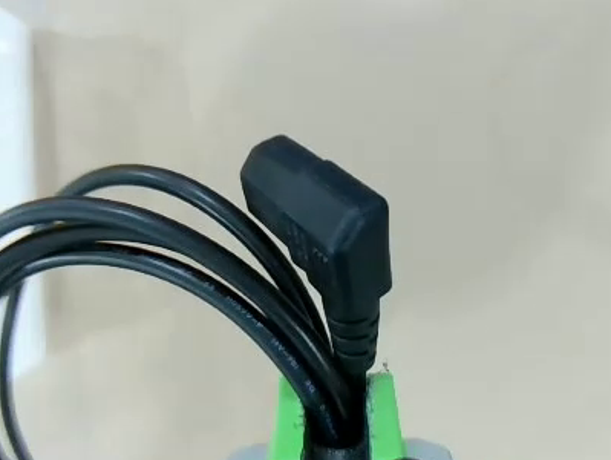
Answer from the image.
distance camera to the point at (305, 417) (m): 0.133
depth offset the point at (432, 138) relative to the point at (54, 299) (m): -0.070
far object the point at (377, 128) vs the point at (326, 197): point at (377, 128)
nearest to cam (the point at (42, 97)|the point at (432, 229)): point at (432, 229)
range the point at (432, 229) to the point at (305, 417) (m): 0.232
